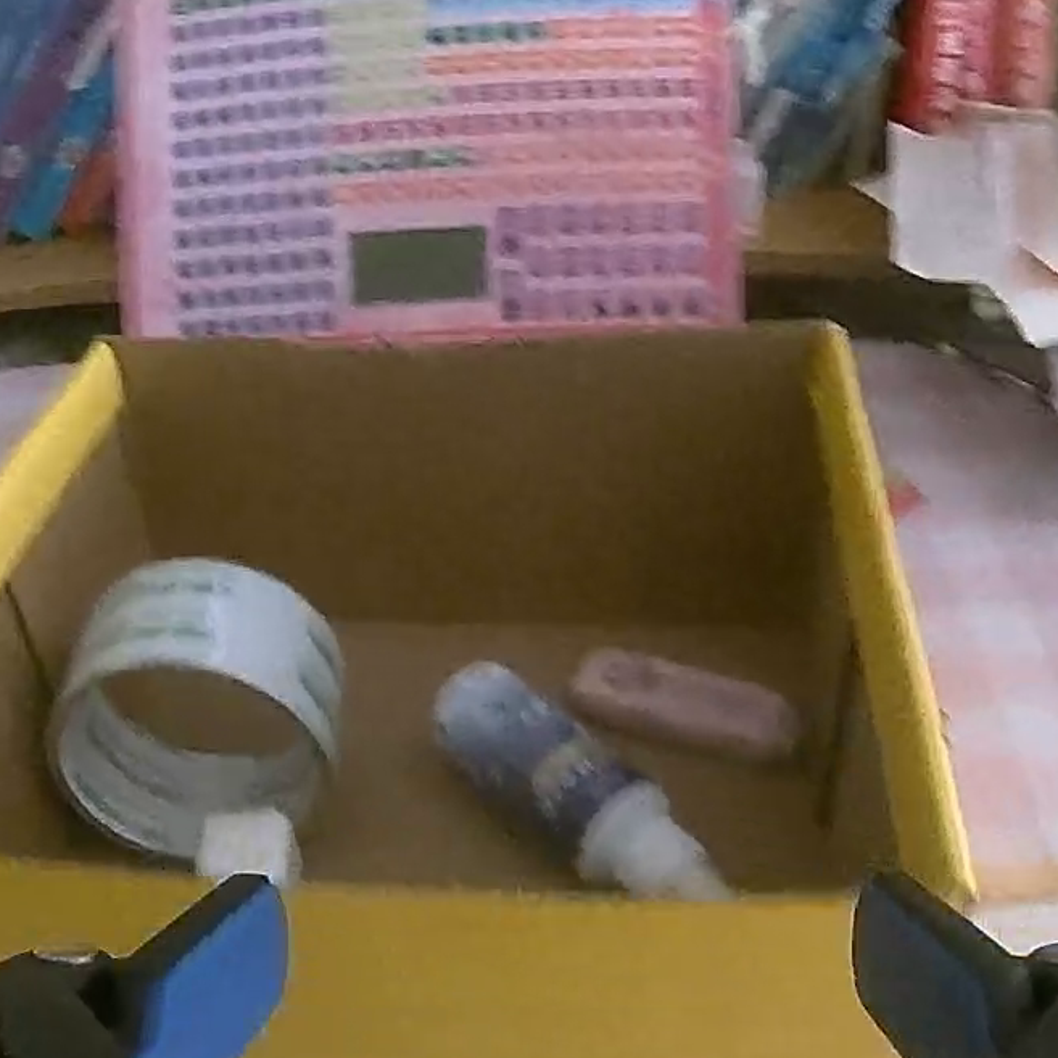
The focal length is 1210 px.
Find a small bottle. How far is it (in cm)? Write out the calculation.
Pixel: (549, 778)
Opposite edges: (543, 840), (613, 754)
Span in pixels = √((613 − 543)² + (840 − 754)²) = 111 px
Real span ≈ 3.1 cm
Depth = focal length × real span ÷ span in pixels = 1210 × 3.1 ÷ 111 = 33.8 cm
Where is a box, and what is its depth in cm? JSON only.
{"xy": [348, 987], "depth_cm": 21.4}
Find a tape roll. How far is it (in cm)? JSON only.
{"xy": [198, 709], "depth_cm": 32.8}
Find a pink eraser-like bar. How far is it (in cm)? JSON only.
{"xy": [681, 706], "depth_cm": 37.5}
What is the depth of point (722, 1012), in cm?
21.1
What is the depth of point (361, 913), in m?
0.198
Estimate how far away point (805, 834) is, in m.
0.349
